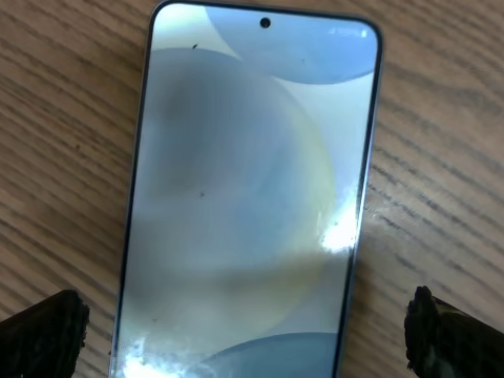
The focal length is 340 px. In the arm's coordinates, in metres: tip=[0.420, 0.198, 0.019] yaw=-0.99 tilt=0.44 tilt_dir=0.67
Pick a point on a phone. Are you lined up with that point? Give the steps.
Phone: pixel (263, 74)
Going straight down, the gripper lands at: (249, 292)
Offset right in the image ≈ 0.004 m
Offset up in the image ≈ 0.070 m
Image right, in the arm's axes = (cos(yaw), sin(yaw)) = (cos(-0.99), sin(-0.99)) = (0.549, -0.836)
Image up, in the arm's axes = (-sin(yaw), cos(yaw)) = (0.836, 0.549)
Move = offset right × image right + offset up × image up = 0.004 × (0.549, -0.836) + 0.070 × (0.836, 0.549) = (0.061, 0.035) m
Goal = tip + move = (0.420, 0.198) + (0.061, 0.035) = (0.481, 0.233) m
Distance to move = √(0.061² + 0.035²) = 0.070 m
Lined up (within 0.02 m)? 0.070 ≥ 0.02, so no
